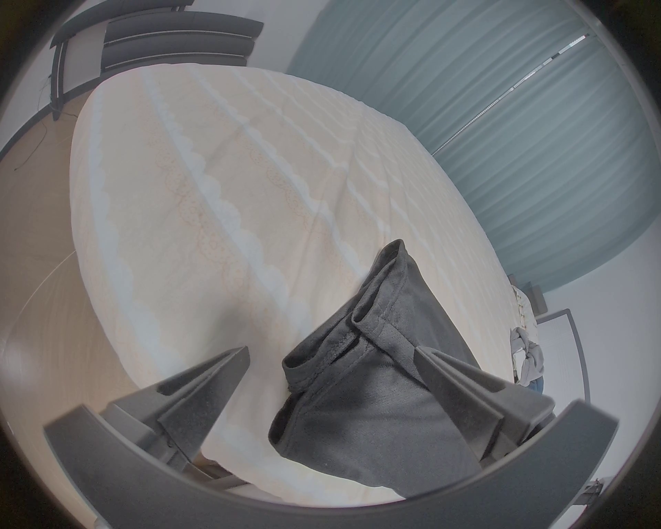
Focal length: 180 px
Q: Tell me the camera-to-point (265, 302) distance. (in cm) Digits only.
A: 10.3
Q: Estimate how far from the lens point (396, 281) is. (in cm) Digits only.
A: 14.6
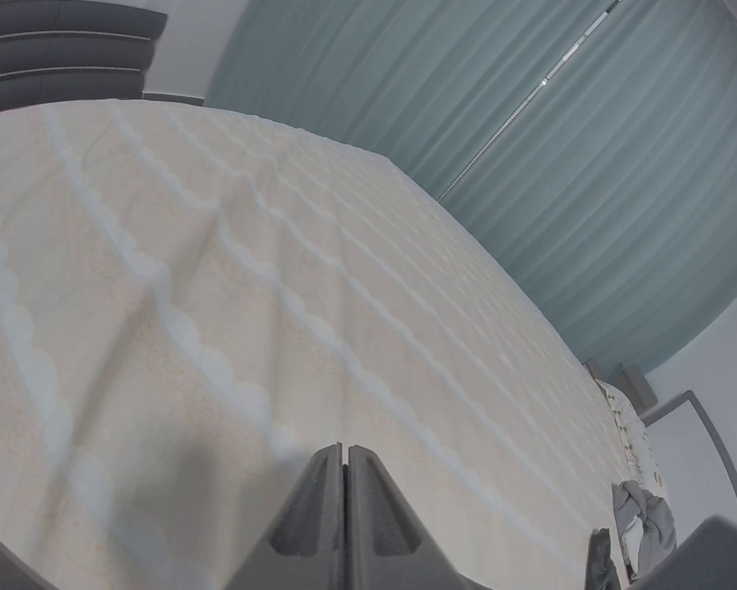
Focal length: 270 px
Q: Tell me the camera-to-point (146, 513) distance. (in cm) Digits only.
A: 5.9
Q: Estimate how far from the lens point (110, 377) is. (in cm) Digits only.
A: 8.0
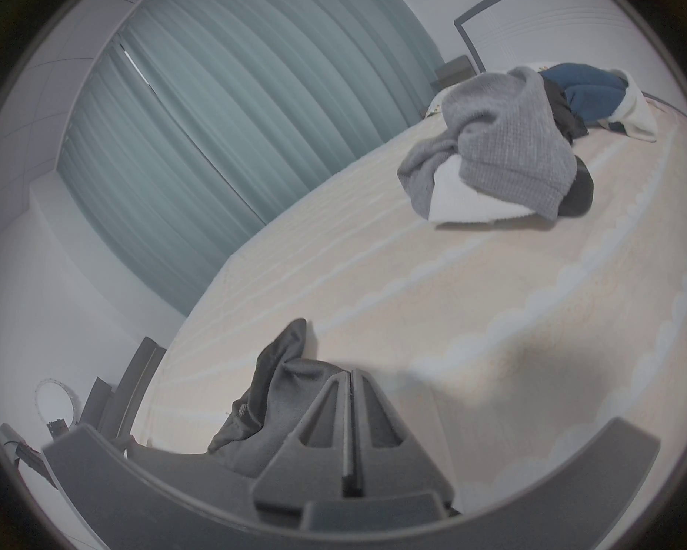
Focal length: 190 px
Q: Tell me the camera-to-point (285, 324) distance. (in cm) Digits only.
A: 23.4
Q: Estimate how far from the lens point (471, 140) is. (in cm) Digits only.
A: 11.0
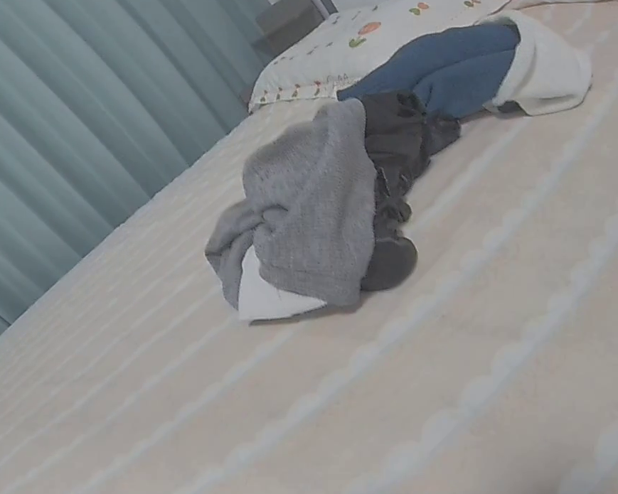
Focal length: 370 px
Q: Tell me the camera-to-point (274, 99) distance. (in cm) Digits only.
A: 119.1
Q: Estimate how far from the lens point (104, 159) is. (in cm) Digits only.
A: 124.8
